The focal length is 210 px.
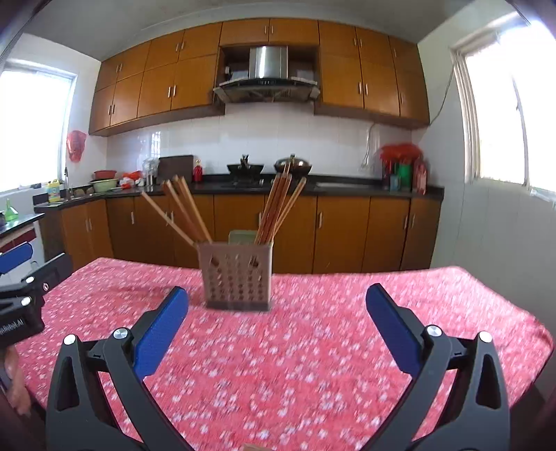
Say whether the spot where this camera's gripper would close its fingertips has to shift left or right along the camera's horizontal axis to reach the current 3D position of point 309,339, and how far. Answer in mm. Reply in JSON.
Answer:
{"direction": "right", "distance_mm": 51}

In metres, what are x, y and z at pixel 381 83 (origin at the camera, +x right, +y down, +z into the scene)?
(0.929, -1.271, 1.442)

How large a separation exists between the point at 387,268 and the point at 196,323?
1.70 meters

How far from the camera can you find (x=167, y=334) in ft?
0.28

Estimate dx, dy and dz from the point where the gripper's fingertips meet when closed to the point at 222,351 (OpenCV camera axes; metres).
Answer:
(-0.083, 0.154, 0.146)

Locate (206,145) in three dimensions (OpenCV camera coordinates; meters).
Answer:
(-0.707, -0.799, 1.962)

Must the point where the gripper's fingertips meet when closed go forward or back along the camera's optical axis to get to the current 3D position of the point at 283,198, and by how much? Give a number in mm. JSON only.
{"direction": "forward", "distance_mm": 174}

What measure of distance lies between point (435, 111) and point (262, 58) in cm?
166.0

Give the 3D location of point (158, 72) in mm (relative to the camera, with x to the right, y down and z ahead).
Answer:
(-1138, -1466, 1421)

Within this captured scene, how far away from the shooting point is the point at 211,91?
149.5 centimetres

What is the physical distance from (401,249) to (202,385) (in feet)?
5.89

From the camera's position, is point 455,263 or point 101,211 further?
point 101,211

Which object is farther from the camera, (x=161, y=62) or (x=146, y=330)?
(x=161, y=62)

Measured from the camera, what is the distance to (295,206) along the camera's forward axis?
1.52m

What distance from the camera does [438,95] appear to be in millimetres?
1275

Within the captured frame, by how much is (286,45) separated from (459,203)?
1999 mm

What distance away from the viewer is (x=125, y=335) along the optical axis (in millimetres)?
61

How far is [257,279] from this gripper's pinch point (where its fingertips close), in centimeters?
25.2

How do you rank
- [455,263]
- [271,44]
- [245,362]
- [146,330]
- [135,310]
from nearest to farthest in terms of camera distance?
1. [146,330]
2. [245,362]
3. [135,310]
4. [455,263]
5. [271,44]

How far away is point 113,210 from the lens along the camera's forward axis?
1.55 meters

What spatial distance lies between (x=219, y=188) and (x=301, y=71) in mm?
1463

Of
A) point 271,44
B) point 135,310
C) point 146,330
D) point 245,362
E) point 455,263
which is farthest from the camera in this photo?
point 271,44

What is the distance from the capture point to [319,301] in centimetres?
42.6

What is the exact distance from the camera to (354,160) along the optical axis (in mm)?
1980

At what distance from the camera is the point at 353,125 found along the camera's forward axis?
6.226ft

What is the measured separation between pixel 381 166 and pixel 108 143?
10.667 feet

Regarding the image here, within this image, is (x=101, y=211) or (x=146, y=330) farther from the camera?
(x=101, y=211)
